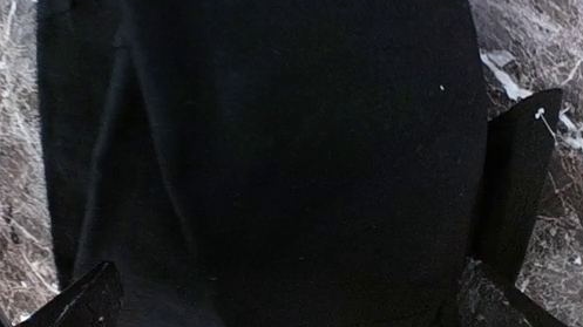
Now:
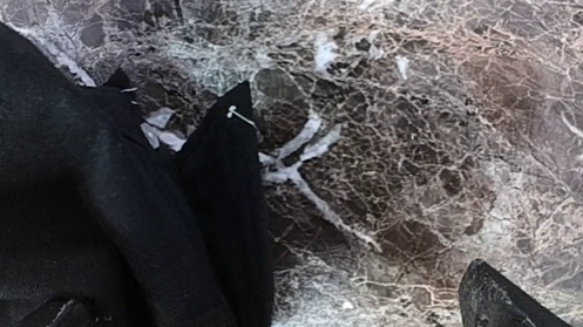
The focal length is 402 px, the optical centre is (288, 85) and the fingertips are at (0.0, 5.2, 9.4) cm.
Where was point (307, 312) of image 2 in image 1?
[551, 258]
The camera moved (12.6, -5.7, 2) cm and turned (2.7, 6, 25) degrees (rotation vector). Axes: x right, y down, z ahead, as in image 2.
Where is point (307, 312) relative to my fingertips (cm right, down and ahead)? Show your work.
Match in image 1: (551, 258)
Lens distortion: too large to triangulate
Depth by eye ≈ 14.2 cm
Right of the camera ≈ 0.8 cm
Down from the camera ≈ 9.0 cm
From the fingertips = (right, down, depth) − fingertips = (0.8, 9.0, 14.2) − (0.0, 5.2, 9.4) = (0.8, 3.8, 4.8) cm
Between the fingers? no
